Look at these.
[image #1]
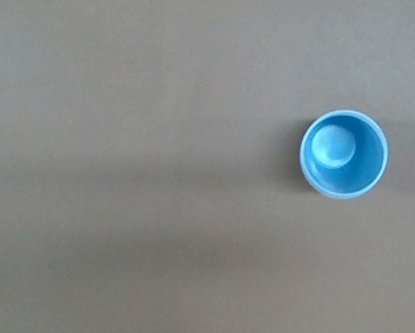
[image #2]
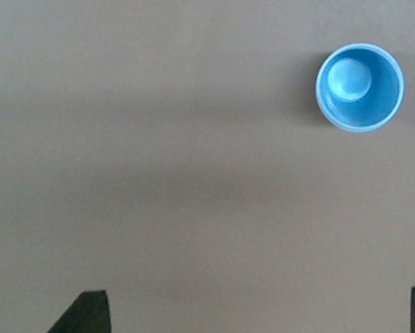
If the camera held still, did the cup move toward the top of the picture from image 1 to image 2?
yes
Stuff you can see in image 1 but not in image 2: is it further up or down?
up
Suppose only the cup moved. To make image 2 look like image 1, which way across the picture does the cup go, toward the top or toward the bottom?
toward the bottom
